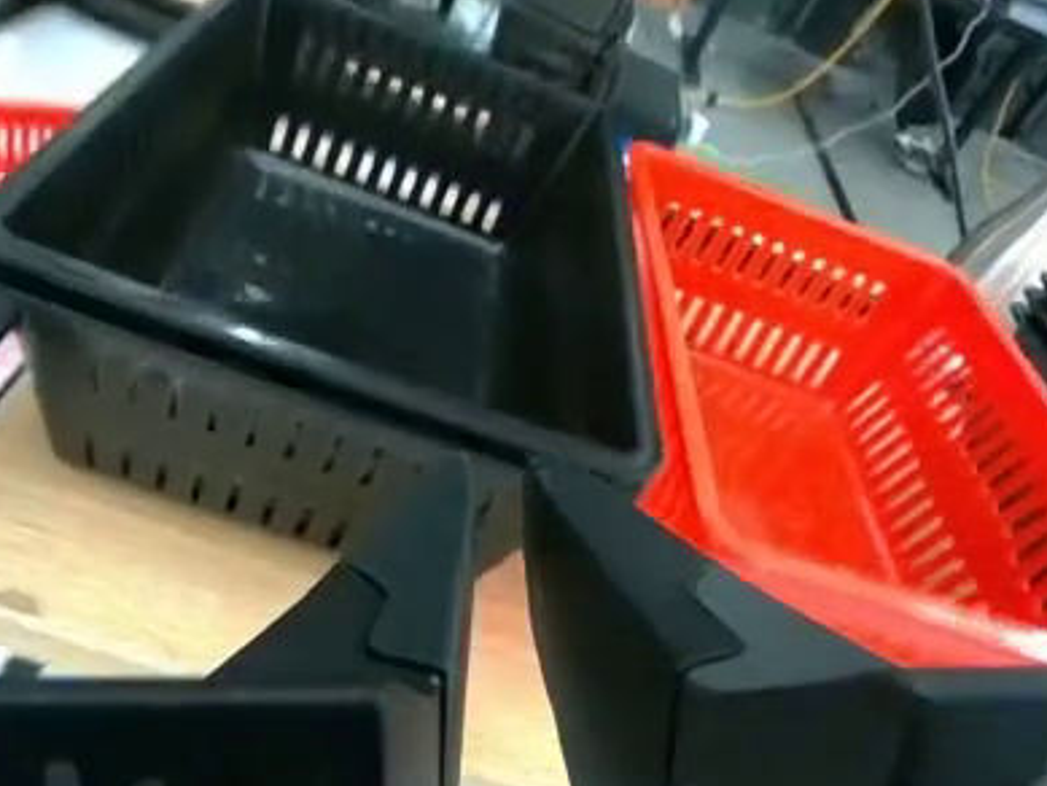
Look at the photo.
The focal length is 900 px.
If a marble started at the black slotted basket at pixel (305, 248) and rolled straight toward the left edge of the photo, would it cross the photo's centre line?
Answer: No
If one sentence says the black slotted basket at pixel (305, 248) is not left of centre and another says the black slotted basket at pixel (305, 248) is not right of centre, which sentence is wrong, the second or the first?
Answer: The first
